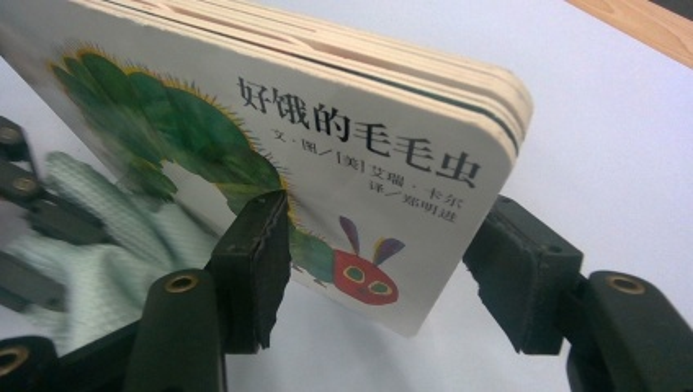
Figure out the depth difference between the spot at pixel (564,211) and the closer spot at pixel (357,48)
Measure in cm. Use a full sentence.
The distance from the camera to the spot at pixel (564,211) exceeds that to the spot at pixel (357,48) by 12.7 centimeters.
Estimate how far from the lens the spot at pixel (175,198) is. Measure in cm. Use a full sentence.
Relative to the camera, the spot at pixel (175,198) sits at a depth of 17.2 centimeters.
Depth check: which is nearer the camera, the spot at pixel (245,263) or the spot at pixel (616,268)? Use a full sentence.
In this photo, of the spot at pixel (245,263) and the spot at pixel (616,268), the one closer to the camera is the spot at pixel (245,263).
What depth does the camera see the spot at pixel (515,245) at, in cm? Use a full sentence.
In camera coordinates, the spot at pixel (515,245) has a depth of 7.4 centimeters.
How much distance separates the camera from the spot at pixel (525,273), in cm? Use a full sentence.
The distance between the lens and the spot at pixel (525,273) is 7.2 centimeters.
Distance from the spot at pixel (245,263) to the spot at pixel (616,268), in cm? Use a full sentence.
The 3D distance between the spot at pixel (616,268) and the spot at pixel (245,263) comes to 18.2 centimeters.
